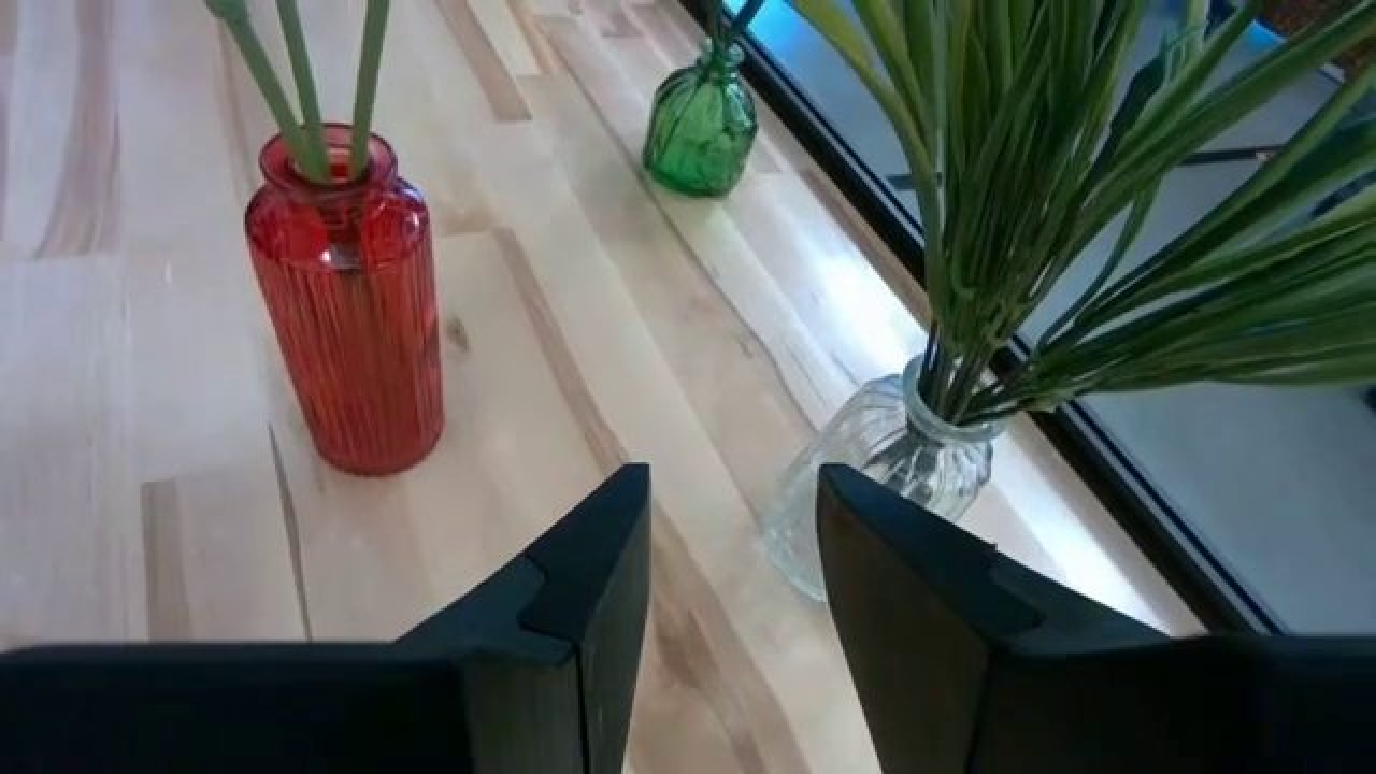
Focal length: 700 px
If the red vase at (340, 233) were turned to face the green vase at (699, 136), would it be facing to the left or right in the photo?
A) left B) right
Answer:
B)
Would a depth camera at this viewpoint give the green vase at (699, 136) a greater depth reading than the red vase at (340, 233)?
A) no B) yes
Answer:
B)
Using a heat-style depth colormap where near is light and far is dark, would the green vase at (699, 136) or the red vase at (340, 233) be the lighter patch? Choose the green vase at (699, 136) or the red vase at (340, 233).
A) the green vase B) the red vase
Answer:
B)
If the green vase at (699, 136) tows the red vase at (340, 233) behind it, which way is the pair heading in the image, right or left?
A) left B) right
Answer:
B)
